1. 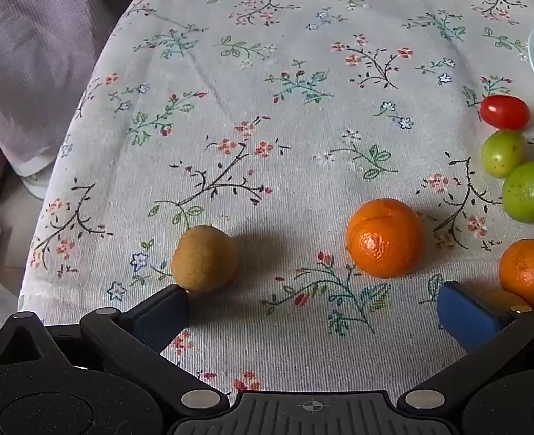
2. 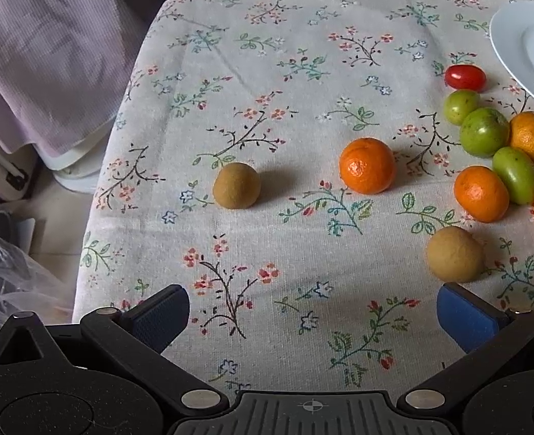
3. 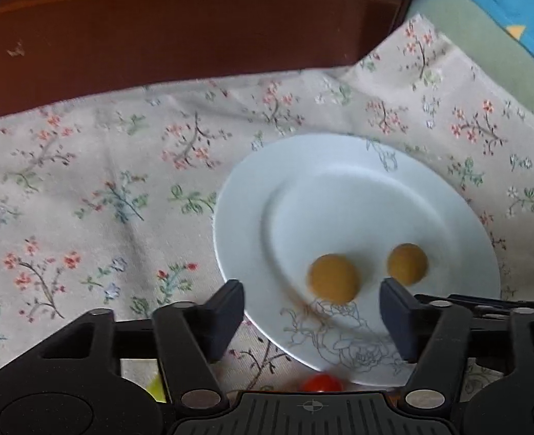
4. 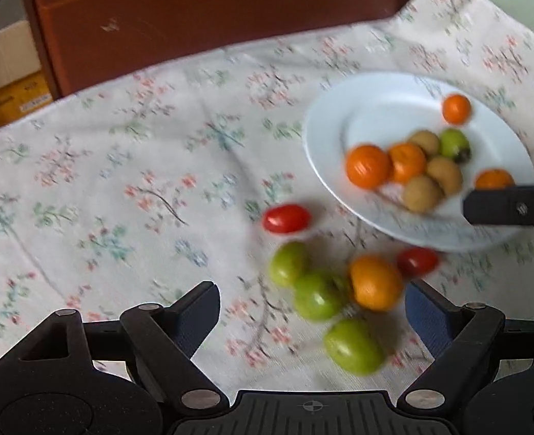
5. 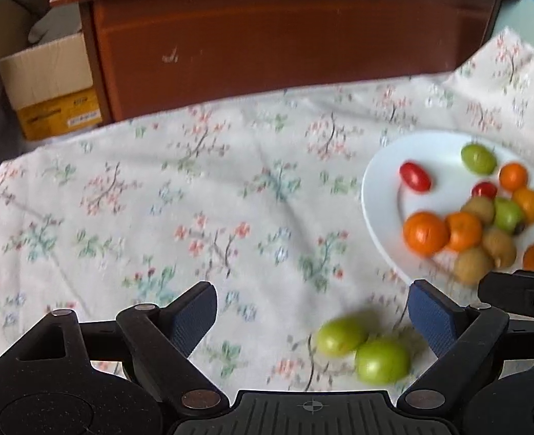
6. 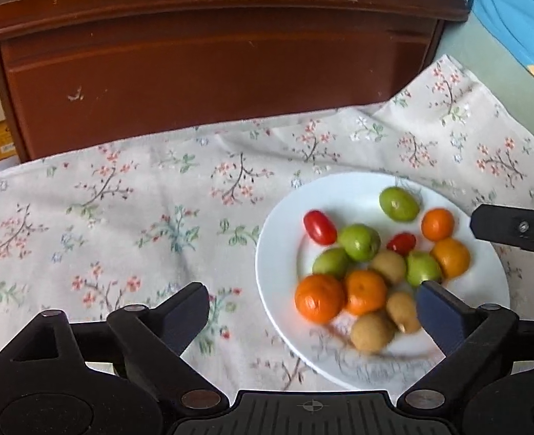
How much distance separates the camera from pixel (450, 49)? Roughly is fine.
380 mm
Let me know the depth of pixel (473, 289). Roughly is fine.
275 mm
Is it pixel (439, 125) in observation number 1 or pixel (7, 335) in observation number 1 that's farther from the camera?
pixel (439, 125) in observation number 1
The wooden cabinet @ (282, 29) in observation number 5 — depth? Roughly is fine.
321 mm
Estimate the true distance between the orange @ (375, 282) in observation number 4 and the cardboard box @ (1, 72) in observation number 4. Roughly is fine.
478 mm
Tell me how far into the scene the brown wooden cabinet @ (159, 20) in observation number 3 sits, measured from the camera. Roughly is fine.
267 mm
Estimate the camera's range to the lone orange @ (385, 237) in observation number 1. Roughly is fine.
140 mm
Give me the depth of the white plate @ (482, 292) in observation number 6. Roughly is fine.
271 mm
